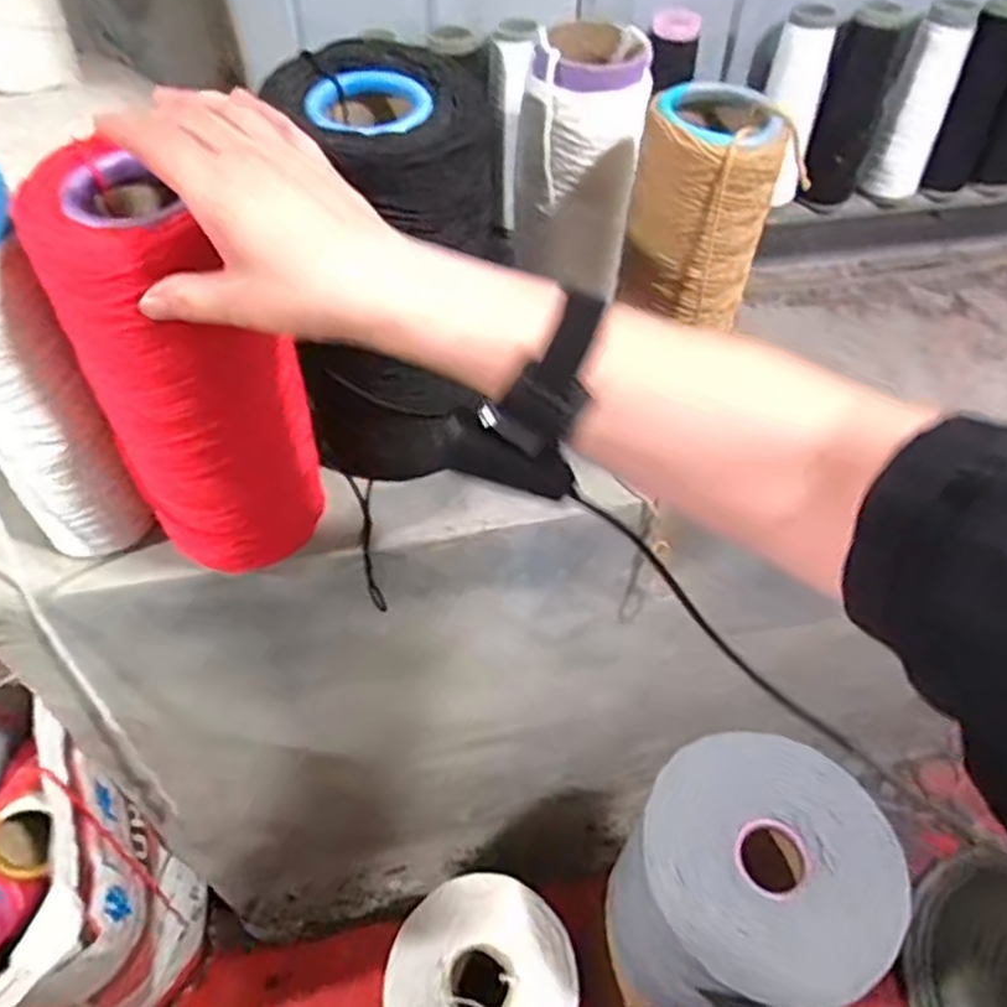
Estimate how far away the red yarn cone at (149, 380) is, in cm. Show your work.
Edges: (82, 140), (282, 561)
Actual size ~ 29.0 cm
Apparent size = sqrt((282 - 82)**2 + (561 - 140)**2) = 466 px
Focal length ~ 800 px
Depth = focal length * actual size / apparent size = 800 * 29.0 / 466 = 49.8 cm
